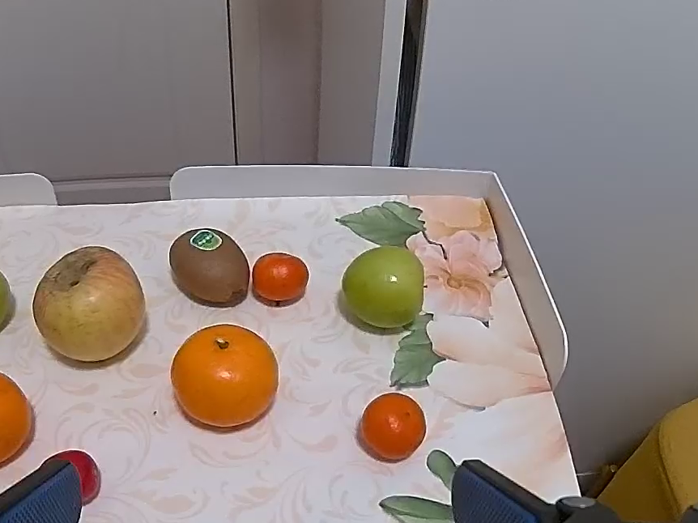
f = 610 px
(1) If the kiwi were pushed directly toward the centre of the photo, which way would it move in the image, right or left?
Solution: right
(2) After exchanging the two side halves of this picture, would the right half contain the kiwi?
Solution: yes
